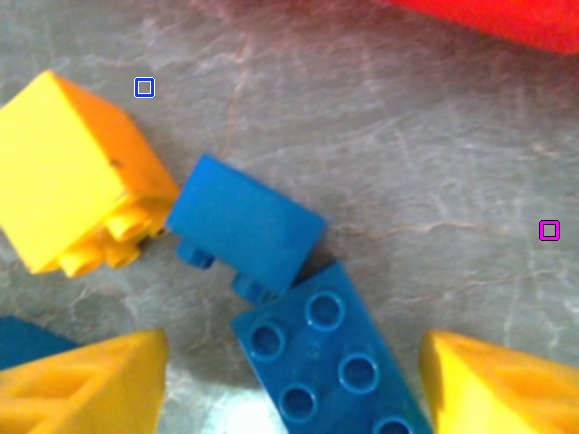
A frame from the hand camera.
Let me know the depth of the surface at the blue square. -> Depth: 4.5in.
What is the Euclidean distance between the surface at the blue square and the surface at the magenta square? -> The distance is about 5.1in.
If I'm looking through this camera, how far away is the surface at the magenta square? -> Close to 3.8in.
